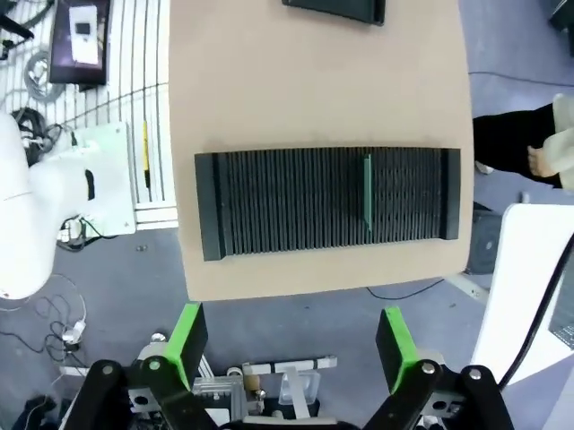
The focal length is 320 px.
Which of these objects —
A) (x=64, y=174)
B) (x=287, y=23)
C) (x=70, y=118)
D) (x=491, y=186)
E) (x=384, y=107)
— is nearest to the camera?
(x=64, y=174)

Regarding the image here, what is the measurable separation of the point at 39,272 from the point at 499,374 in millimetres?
1139

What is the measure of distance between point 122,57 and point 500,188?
195.7 cm

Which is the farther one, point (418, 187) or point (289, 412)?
point (289, 412)

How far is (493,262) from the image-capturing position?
1221mm

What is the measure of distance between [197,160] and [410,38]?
1.544 ft

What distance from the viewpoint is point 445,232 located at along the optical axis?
57.5 cm

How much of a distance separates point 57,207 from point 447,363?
2.279 m

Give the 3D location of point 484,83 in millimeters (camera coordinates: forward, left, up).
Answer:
(1495, -1158, 819)

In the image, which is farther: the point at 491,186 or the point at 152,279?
the point at 491,186

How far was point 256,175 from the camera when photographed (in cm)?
52.9

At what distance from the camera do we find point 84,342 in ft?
4.943

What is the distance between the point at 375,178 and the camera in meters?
0.556

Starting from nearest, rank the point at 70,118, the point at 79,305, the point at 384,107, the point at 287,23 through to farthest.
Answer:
1. the point at 287,23
2. the point at 384,107
3. the point at 70,118
4. the point at 79,305

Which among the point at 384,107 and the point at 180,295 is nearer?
the point at 384,107

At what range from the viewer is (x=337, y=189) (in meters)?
0.552

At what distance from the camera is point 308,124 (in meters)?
0.543

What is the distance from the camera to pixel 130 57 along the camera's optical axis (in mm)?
591

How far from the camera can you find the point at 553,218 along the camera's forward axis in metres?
0.674

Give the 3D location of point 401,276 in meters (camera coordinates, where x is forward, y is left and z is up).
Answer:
(0.627, -0.237, -0.108)

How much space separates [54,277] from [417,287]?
6.633ft

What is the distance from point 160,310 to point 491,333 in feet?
4.761

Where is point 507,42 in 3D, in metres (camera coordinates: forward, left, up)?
(1.456, -1.407, 1.156)
